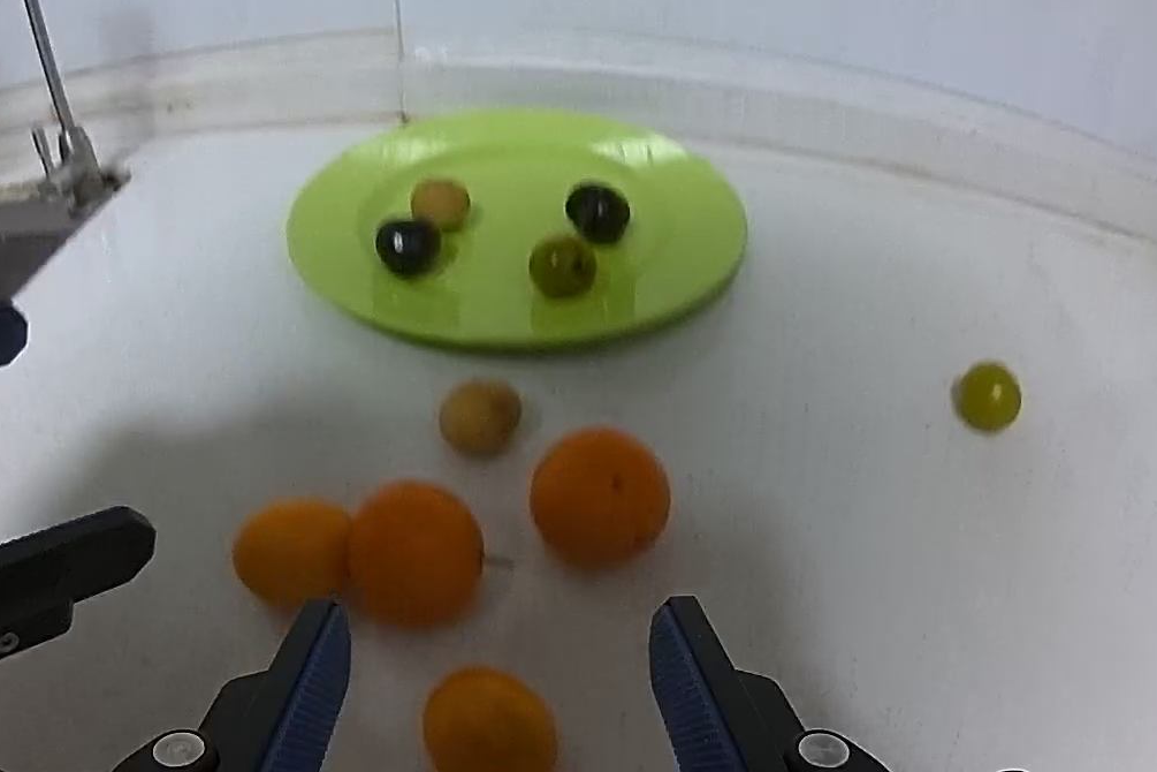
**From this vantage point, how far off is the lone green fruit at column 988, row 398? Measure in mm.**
About 233 mm.

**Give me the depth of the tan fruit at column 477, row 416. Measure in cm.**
About 22.9 cm.

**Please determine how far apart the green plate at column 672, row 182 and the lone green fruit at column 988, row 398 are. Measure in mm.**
About 193 mm.

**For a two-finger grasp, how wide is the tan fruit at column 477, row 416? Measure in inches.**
About 1.1 in.

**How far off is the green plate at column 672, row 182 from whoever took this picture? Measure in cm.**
About 34.8 cm.

